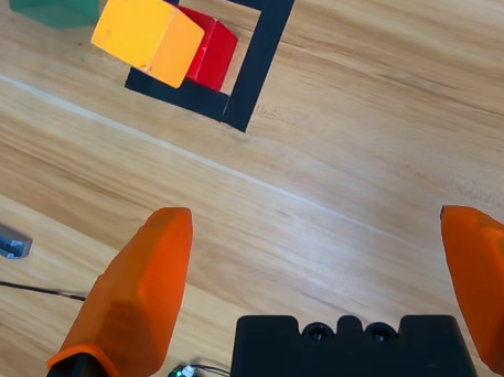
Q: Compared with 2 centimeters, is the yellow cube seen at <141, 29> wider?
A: yes
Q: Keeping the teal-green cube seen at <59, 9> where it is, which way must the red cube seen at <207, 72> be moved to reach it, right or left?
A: left
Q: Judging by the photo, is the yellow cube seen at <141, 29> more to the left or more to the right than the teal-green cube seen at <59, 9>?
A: right
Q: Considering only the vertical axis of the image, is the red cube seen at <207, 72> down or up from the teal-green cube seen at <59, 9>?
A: down
